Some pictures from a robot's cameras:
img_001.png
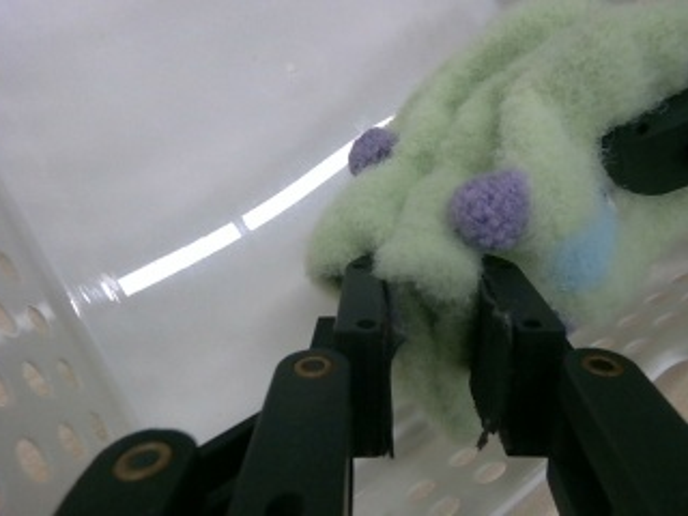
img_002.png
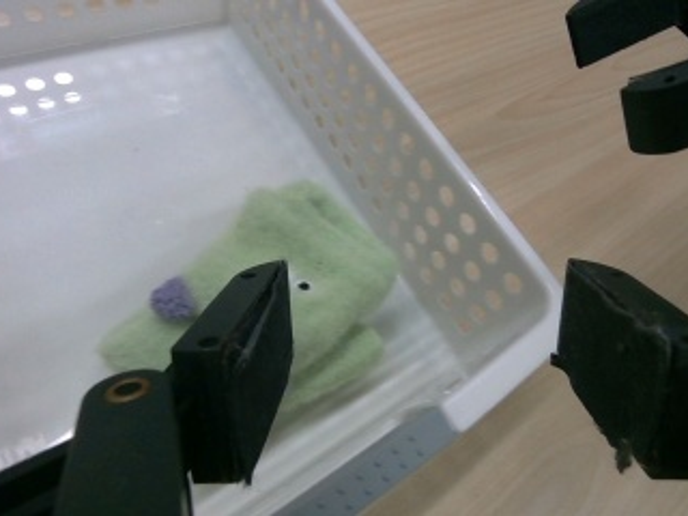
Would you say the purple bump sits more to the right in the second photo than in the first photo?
no
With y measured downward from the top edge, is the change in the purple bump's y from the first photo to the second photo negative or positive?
positive
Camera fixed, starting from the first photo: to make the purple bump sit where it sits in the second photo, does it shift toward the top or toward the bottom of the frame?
toward the bottom
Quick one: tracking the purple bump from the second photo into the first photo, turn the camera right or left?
right
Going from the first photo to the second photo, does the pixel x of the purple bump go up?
no
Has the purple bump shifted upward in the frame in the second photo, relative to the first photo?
no
